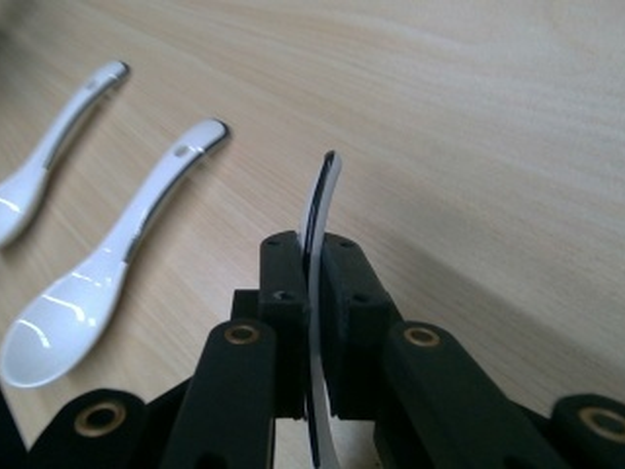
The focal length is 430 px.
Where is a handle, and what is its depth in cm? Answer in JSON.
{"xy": [112, 73], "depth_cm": 22.2}
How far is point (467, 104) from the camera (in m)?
0.129
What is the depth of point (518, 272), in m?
0.110
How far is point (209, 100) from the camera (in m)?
0.188
